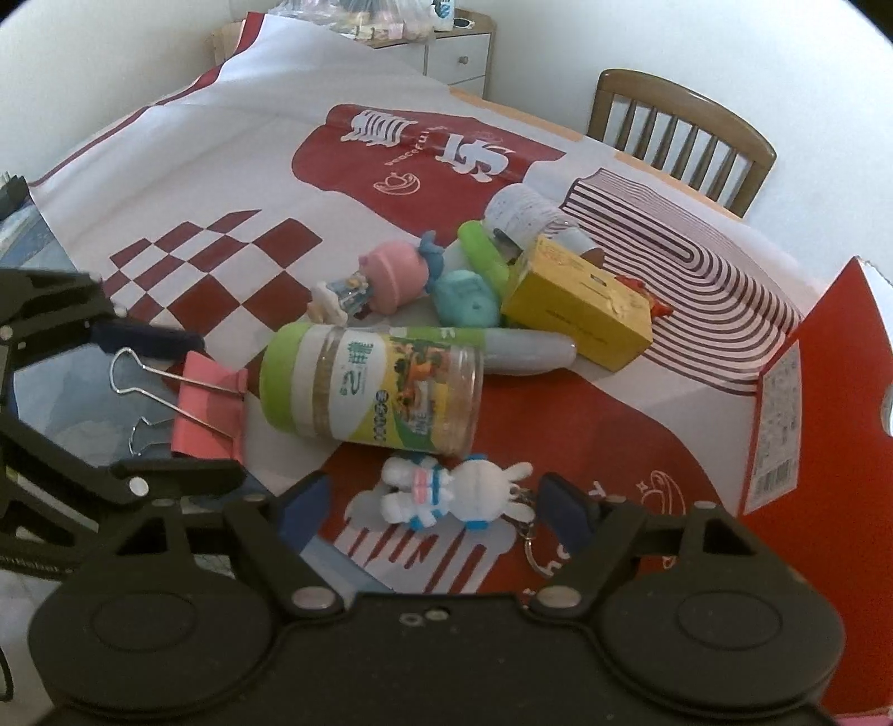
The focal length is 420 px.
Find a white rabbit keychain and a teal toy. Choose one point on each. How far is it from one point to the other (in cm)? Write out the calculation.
White rabbit keychain: pixel (475, 492), depth ≈ 14.7 cm
Teal toy: pixel (463, 296), depth ≈ 19.7 cm
Gap across the image ≈ 8.1 cm
Depth gap = 19.7 − 14.7 = 5.0 cm
Straight-line distance = √(gap across the image² + depth gap²) = √(8.1² + 5.0²) = 9.5 cm
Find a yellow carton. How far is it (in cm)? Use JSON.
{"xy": [559, 293], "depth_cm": 17.3}
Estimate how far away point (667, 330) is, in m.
0.221
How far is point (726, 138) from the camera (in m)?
0.656
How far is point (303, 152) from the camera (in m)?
0.315
